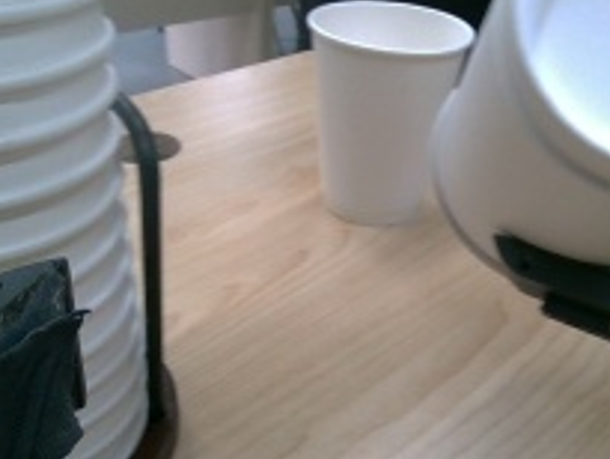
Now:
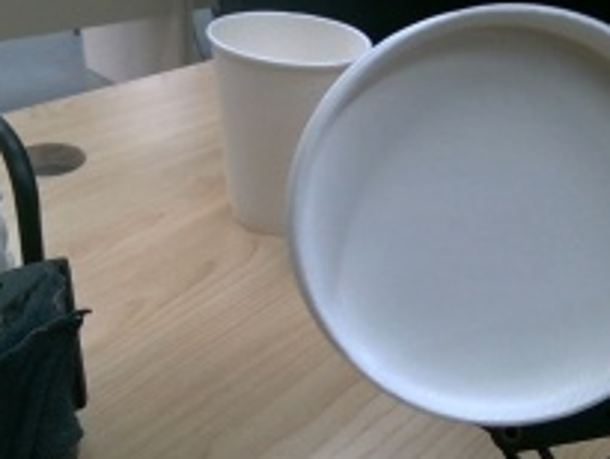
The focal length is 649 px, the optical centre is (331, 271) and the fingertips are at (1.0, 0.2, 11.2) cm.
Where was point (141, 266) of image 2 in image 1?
[237, 252]
